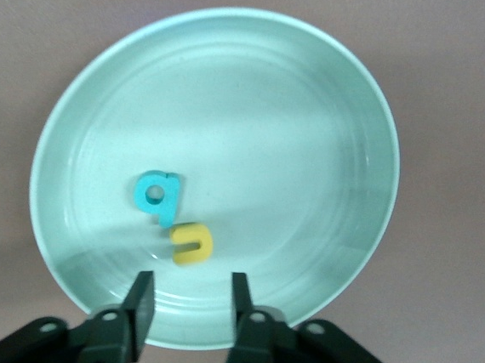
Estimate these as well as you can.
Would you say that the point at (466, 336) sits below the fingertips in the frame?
Yes
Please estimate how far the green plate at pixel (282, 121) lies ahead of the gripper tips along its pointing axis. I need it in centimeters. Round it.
About 3 cm
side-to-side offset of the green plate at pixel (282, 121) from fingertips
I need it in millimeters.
48 mm to the right
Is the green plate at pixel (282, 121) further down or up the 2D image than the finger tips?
Up
